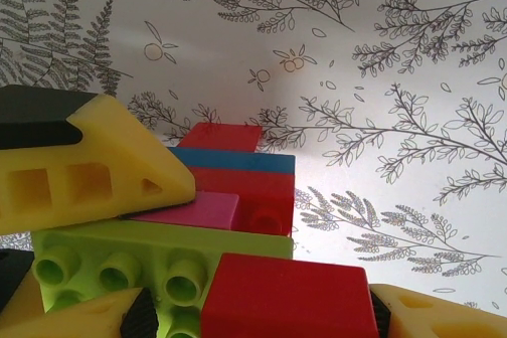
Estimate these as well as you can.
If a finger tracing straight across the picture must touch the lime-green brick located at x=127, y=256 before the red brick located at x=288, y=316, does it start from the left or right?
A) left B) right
A
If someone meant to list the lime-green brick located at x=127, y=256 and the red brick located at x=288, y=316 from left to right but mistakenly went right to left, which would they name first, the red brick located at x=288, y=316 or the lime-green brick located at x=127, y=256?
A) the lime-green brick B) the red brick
B
